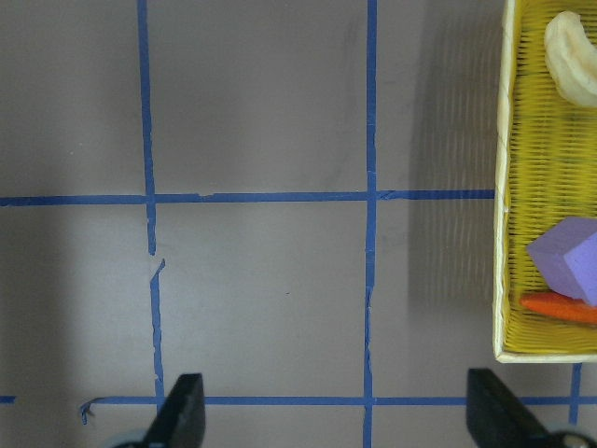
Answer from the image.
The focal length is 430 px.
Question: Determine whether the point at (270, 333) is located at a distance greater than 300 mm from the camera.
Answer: yes

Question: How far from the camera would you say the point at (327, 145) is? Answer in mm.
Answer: 465 mm

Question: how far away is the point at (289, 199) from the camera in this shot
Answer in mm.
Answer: 474 mm

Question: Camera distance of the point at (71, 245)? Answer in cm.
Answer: 48.9 cm

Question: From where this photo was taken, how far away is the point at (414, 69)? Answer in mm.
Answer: 452 mm

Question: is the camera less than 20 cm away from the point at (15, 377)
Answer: no

